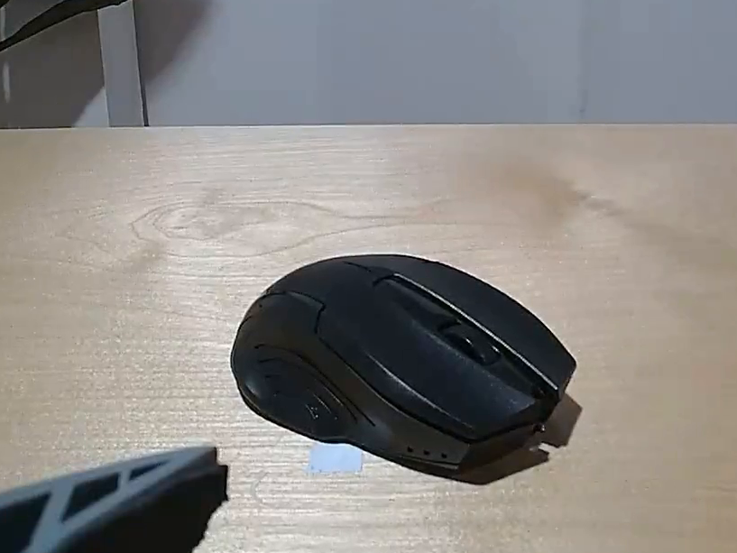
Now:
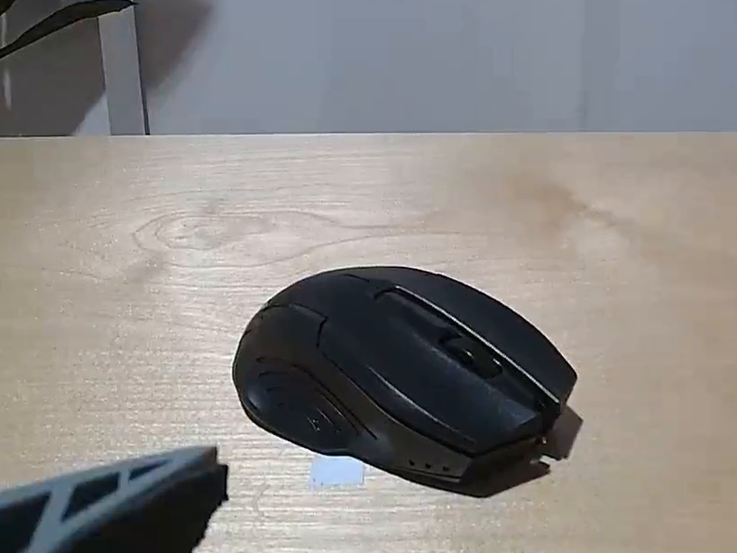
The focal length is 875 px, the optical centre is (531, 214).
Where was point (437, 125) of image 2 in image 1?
[437, 120]
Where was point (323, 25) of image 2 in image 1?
[322, 19]
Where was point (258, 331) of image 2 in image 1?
[256, 319]
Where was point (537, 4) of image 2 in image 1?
out of view
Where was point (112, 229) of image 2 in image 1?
[110, 219]
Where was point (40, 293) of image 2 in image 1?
[38, 283]
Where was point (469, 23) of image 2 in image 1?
[468, 17]
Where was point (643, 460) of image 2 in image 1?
[643, 448]
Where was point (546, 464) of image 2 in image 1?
[544, 451]
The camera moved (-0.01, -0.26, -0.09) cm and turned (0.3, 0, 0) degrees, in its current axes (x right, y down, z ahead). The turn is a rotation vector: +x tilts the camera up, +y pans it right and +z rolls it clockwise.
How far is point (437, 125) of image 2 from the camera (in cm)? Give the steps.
In image 1: (437, 120)
Lens distortion: small
With the camera's turn undone = (437, 120) rotated by (-0.3, 0, 0) degrees = (437, 125)
Disparity in x = 437 - 437 = 0 px, too small to triangulate
Depth ≈ 159.1 cm
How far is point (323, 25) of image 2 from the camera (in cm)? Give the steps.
In image 1: (322, 19)
Lens distortion: small
With the camera's turn undone = (322, 19) rotated by (-0.3, 0, 0) degrees = (322, 24)
Disparity in x = 322 - 323 = -1 px, too small to triangulate
Depth ≈ 151.2 cm
